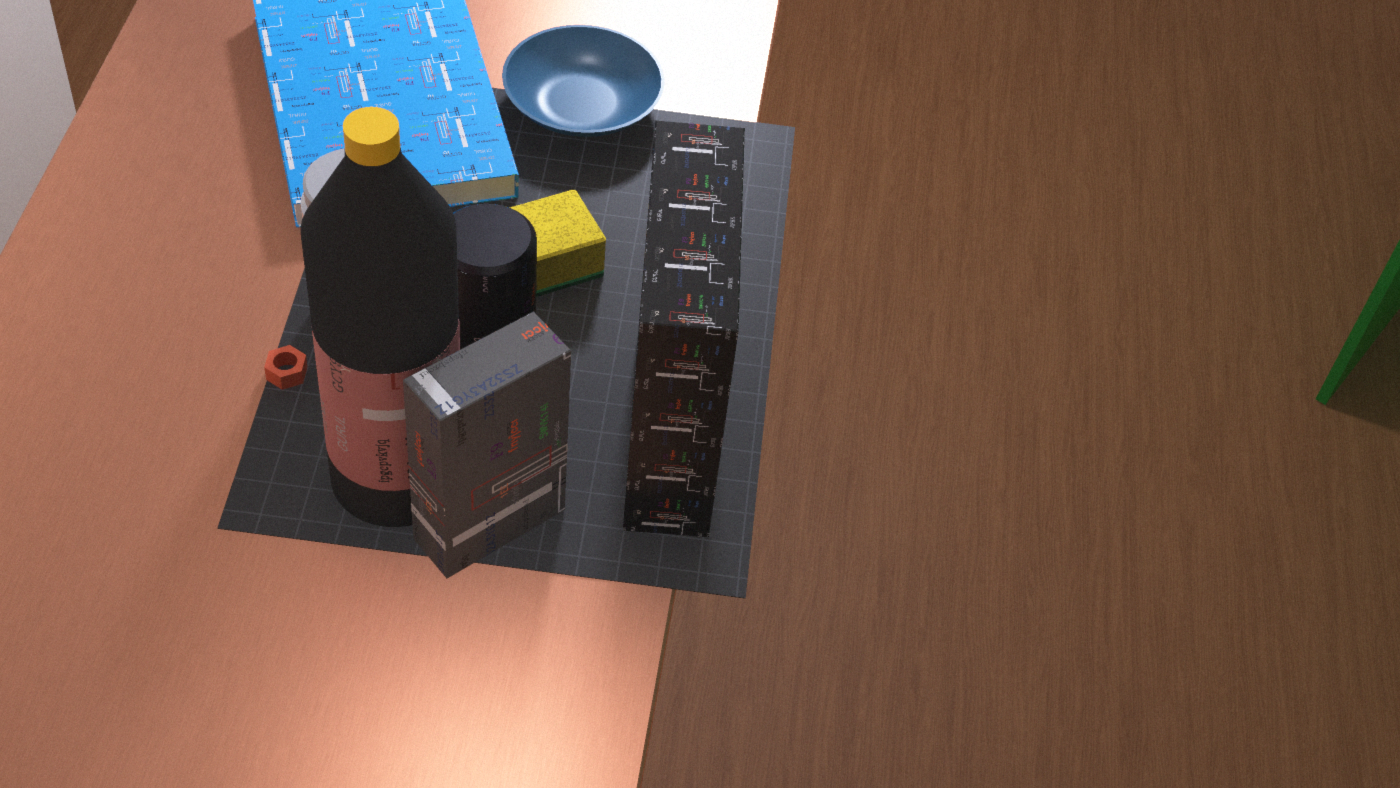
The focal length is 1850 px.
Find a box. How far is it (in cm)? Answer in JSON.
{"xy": [685, 328], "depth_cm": 106.5}
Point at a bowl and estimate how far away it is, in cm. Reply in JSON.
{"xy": [583, 80], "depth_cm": 149.7}
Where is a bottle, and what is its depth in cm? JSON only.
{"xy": [376, 309], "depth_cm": 104.6}
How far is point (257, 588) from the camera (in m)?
1.17
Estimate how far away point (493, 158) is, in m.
1.40
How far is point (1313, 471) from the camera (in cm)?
221.2
